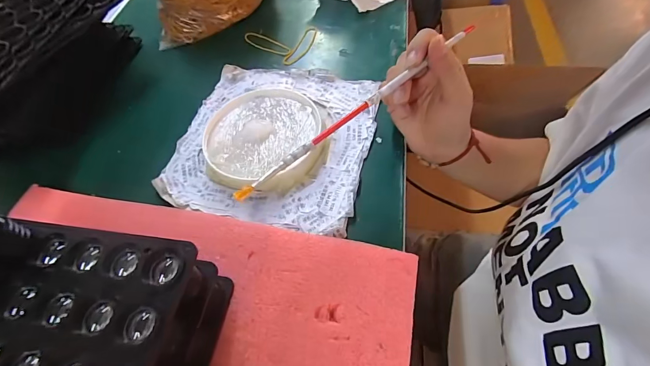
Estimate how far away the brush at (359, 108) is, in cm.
26.1
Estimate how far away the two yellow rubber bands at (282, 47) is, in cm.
45.8
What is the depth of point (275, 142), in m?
0.34
